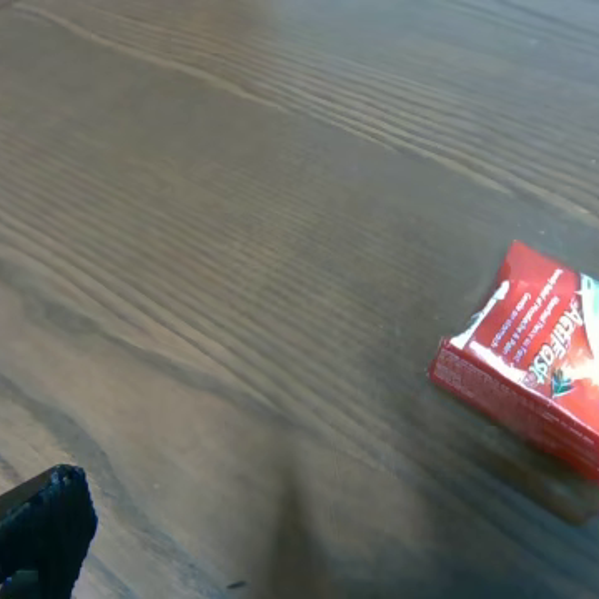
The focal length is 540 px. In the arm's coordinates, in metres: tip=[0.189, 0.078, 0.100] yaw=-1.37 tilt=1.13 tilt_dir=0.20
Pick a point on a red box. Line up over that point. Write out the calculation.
Red box: at (569, 356)
Where the gripper would land: below the image
Error right in the image ≈ 0.091 m
Error up in the image ≈ 0.078 m
Image right, in the arm's axes = (cos(yaw), sin(yaw)) = (cos(-1.37), sin(-1.37)) = (0.199, -0.980)
Image up, in the arm's axes = (-sin(yaw), cos(yaw)) = (0.980, 0.199)
Move = error right · image right + error up · image up = 0.091 · (0.199, -0.980) + 0.078 · (0.980, 0.199) = (0.095, -0.074) m
Goal = tip + move = (0.189, 0.078) + (0.095, -0.074) = (0.284, 0.004) m
Distance to move = √(0.095² + (-0.074)²) = 0.120 m
Lined up to begin with (within 0.02 m)? 0.120 ≥ 0.02, so no
